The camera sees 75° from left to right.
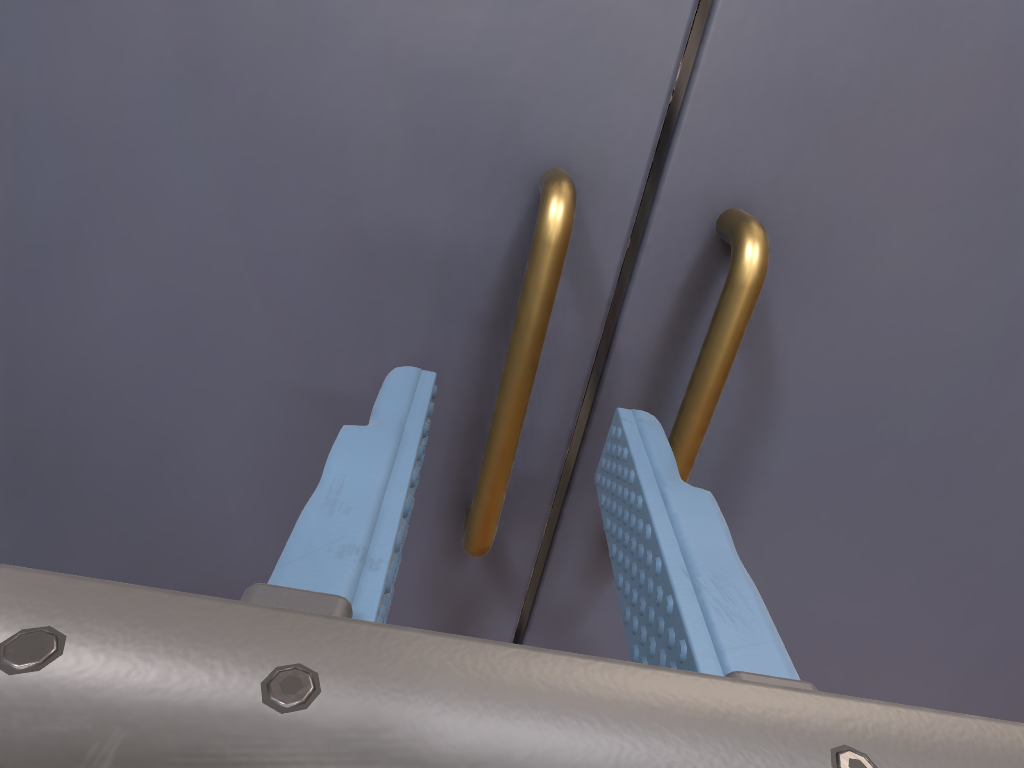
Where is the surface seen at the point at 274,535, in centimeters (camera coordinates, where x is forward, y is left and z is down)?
(22.7, 8.1, 5.2)

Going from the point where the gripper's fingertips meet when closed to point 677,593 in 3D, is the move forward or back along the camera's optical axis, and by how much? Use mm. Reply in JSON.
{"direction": "back", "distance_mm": 56}

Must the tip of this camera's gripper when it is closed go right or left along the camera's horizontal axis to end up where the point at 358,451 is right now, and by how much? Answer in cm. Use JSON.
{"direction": "left", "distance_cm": 2.7}

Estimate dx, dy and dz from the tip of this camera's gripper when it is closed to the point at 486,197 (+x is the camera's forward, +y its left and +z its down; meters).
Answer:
(0.027, 0.008, -0.060)

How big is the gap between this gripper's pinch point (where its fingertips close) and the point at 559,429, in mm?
59

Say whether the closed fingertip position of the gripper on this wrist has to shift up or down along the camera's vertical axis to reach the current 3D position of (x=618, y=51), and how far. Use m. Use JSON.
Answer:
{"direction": "up", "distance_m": 0.092}

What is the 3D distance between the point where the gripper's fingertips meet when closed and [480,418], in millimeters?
57

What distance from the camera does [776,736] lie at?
2.40 inches

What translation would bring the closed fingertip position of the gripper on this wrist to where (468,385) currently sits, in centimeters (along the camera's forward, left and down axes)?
(5.1, 1.5, -0.9)

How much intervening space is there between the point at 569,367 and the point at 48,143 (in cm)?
15.3

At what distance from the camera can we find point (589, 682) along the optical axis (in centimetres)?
6.2

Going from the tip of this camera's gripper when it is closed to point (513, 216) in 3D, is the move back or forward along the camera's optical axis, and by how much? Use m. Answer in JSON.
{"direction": "forward", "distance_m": 0.029}

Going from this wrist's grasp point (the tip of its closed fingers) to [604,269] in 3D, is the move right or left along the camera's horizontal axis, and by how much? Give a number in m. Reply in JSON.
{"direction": "right", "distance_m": 0.025}

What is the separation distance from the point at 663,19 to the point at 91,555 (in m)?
0.246

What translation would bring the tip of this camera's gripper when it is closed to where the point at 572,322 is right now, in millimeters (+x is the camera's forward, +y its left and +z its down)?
(42, -16, -28)

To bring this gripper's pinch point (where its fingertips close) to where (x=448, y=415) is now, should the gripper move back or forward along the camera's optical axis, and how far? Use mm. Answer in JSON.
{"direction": "forward", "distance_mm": 55}

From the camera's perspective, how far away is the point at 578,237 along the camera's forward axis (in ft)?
0.605

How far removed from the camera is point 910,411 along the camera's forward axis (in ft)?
0.679

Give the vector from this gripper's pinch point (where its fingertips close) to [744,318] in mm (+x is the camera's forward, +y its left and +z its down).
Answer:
(14, -57, -26)

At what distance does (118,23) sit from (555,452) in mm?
164
